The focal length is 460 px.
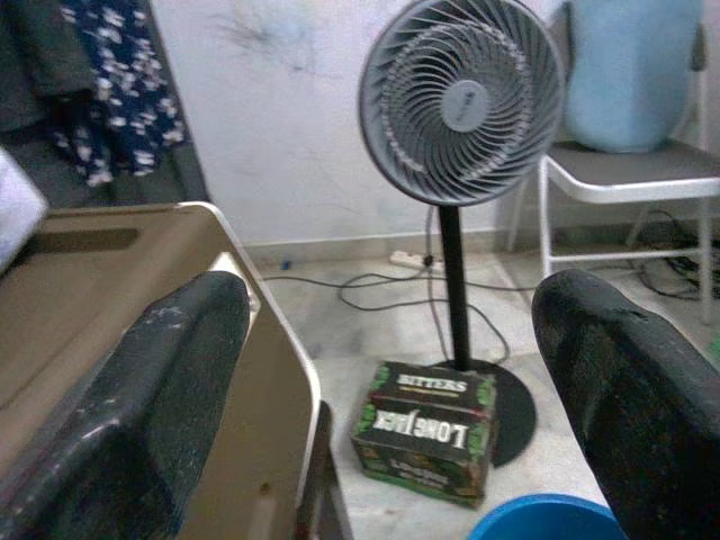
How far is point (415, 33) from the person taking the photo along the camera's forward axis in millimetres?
539

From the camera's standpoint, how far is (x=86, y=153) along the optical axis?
0.833 m

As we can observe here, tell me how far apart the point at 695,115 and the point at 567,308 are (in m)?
1.352

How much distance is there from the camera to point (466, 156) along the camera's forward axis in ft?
1.976

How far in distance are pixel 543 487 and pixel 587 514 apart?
27.8 centimetres

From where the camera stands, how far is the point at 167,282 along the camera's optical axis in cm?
26.5

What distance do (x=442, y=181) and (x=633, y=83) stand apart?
0.760 m

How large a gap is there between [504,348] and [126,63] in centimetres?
103.7

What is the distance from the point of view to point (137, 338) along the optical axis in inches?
2.64

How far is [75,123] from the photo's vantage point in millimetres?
804

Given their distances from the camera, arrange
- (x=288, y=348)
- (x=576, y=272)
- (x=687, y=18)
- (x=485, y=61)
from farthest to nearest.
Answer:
(x=687, y=18) → (x=485, y=61) → (x=288, y=348) → (x=576, y=272)

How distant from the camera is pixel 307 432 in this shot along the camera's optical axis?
1.225 feet

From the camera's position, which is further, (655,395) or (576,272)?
(576,272)

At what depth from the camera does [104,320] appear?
8.88 inches

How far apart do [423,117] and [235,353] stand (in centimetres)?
53.7

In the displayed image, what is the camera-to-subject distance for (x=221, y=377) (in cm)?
8.6

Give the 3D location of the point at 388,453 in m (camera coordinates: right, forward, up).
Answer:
(0.047, 0.805, -0.322)

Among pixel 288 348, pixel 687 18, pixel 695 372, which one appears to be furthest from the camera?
pixel 687 18

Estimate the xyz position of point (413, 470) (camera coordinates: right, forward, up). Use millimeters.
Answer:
(91, 808, -354)

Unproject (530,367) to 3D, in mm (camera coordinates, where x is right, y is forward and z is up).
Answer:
(386, 1046, -221)

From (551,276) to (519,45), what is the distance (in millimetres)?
552

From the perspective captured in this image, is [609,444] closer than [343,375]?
Yes

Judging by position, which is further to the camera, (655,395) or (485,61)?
(485,61)
